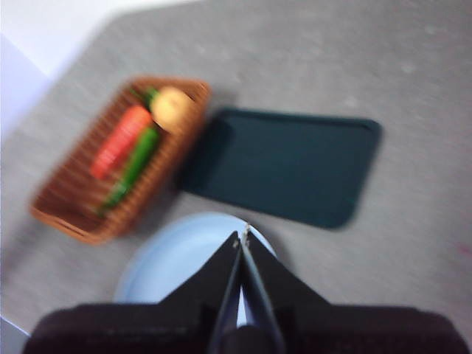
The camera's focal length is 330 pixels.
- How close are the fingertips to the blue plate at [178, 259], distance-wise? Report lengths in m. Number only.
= 0.322
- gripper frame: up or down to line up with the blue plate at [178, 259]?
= down
